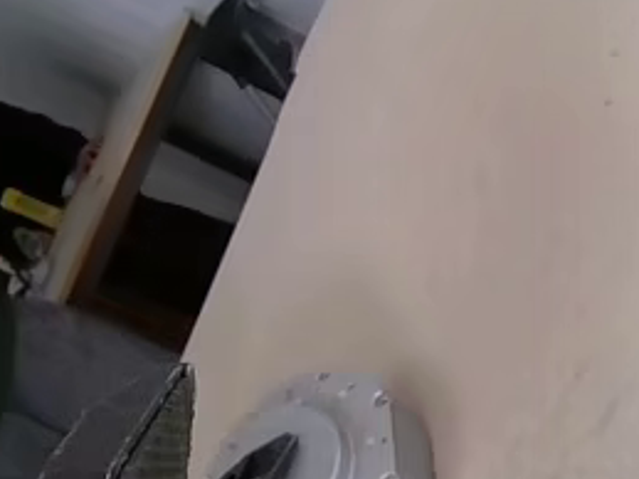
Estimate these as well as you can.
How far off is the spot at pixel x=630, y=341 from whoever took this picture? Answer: Approx. 26.4 cm
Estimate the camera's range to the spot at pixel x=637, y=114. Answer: Approx. 30.2 cm
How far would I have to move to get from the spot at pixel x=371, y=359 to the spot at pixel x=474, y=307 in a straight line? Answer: Approx. 7.6 cm
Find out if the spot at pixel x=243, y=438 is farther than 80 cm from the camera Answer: No
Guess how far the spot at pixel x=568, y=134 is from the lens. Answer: Approx. 33.3 cm
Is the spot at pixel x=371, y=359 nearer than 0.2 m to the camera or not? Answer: No
